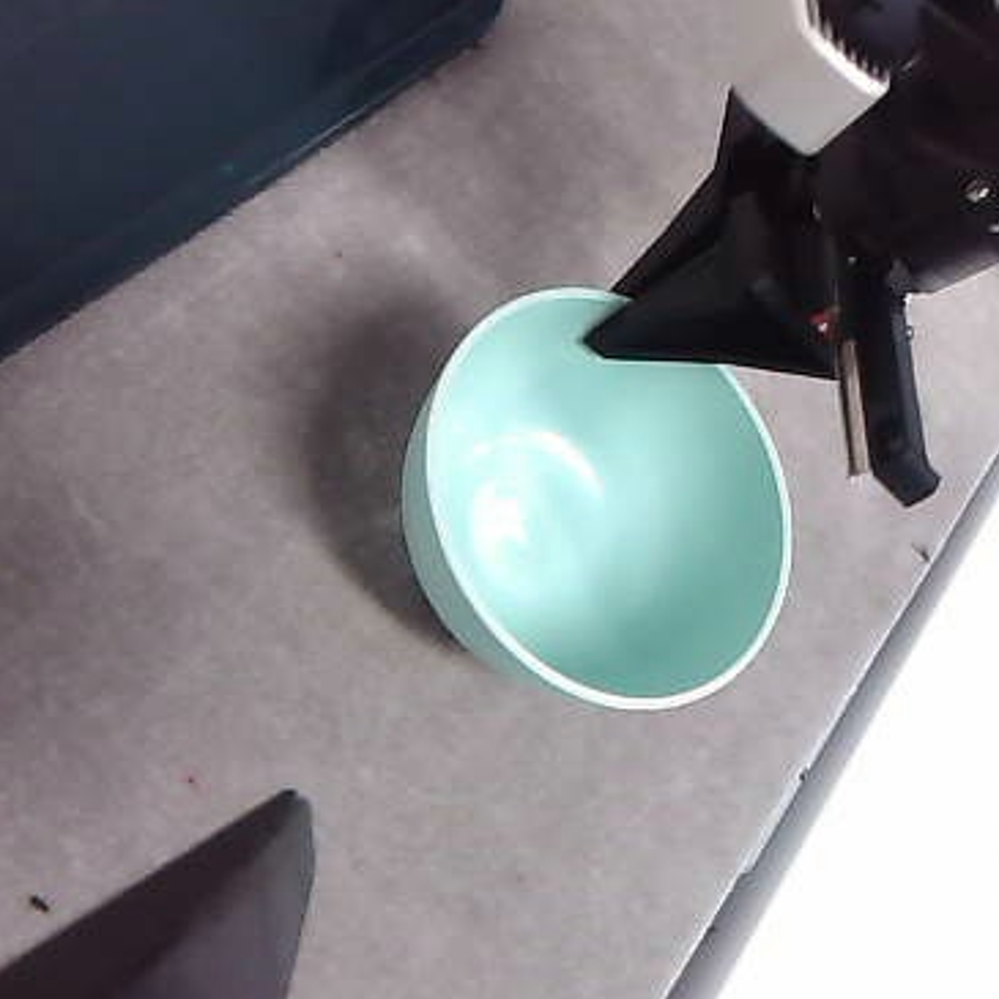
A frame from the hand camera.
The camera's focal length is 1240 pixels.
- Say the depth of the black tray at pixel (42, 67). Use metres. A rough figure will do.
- about 0.34m
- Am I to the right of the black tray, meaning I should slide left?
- yep
